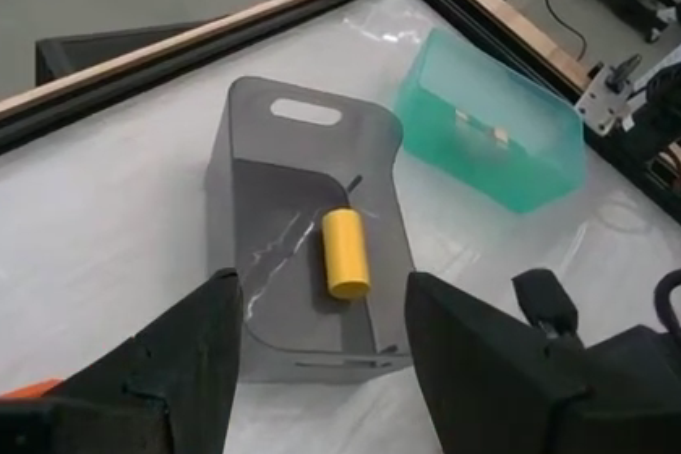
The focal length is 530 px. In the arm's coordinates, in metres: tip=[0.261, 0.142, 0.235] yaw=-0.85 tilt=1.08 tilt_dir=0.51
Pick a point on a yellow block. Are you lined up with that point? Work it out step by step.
Yellow block: pixel (346, 252)
Spot straight below the gripper: below the picture
Gap right in the picture ≈ 0.112 m
Gap up in the picture ≈ 0.156 m
Picture right, in the arm's axes = (cos(yaw), sin(yaw)) = (cos(-0.85), sin(-0.85)) = (0.660, -0.751)
Picture up, in the arm's axes = (-sin(yaw), cos(yaw)) = (0.751, 0.660)
Move = gap right × picture right + gap up × picture up = 0.112 × (0.660, -0.751) + 0.156 × (0.751, 0.660) = (0.191, 0.019) m
Goal = tip + move = (0.261, 0.142) + (0.191, 0.019) = (0.452, 0.161) m
Distance to move = √(0.191² + 0.019²) = 0.192 m
Lined up (within 0.02 m)? 0.192 ≥ 0.02, so no
